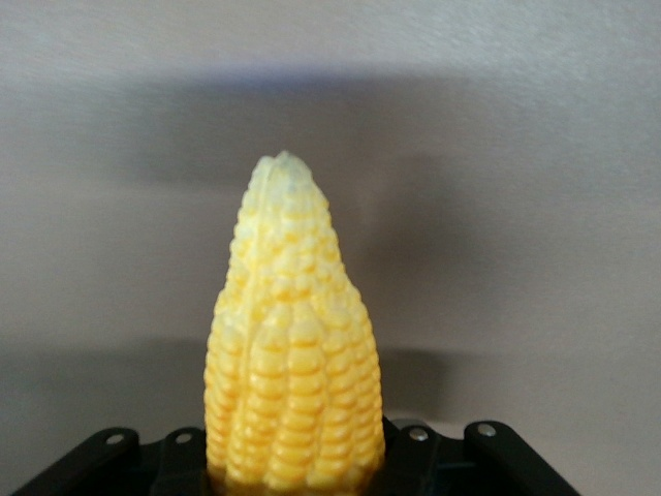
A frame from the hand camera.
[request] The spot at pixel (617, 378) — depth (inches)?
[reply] 5.3
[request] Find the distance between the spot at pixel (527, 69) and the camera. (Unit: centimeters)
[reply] 10.5
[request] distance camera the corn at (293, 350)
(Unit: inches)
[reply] 3.3
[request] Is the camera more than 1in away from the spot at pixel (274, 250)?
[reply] yes
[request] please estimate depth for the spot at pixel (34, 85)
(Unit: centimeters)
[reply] 12.7
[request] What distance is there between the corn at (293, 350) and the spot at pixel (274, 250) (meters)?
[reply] 0.022
